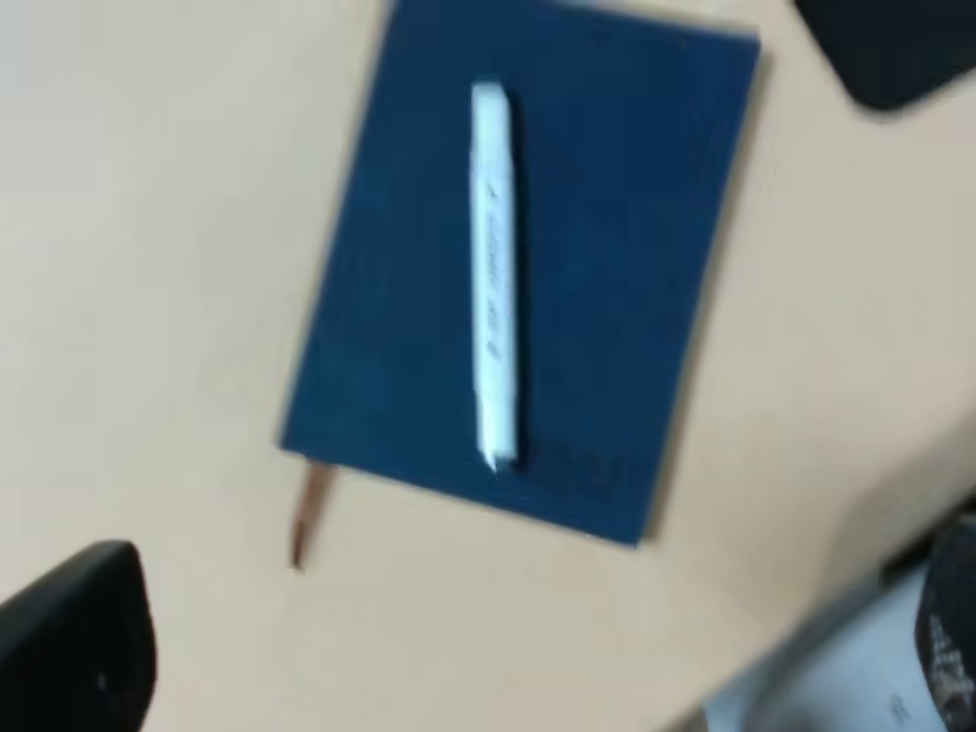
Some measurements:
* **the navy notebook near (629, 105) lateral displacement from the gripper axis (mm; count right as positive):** +50
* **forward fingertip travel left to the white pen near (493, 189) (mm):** 248
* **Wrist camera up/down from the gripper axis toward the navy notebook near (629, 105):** up
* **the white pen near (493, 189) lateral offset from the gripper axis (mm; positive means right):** -3
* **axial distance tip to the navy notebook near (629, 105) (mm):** 274
